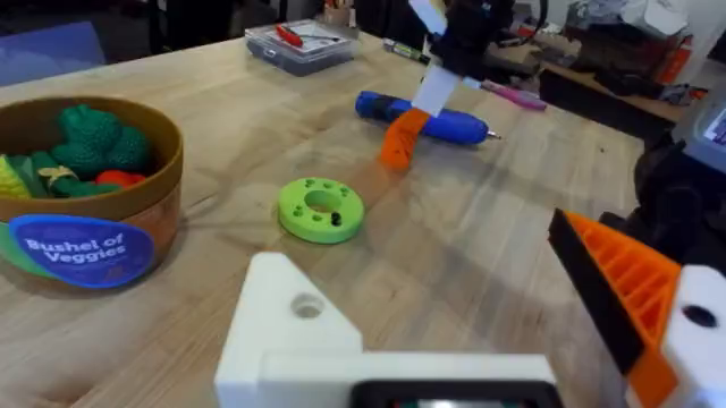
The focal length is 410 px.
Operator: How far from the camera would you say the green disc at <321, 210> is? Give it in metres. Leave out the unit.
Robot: 0.438
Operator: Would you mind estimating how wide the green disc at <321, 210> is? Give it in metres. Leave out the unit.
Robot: 0.086
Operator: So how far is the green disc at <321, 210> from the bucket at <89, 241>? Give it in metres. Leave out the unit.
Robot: 0.219
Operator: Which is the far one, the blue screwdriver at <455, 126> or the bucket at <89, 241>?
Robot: blue screwdriver
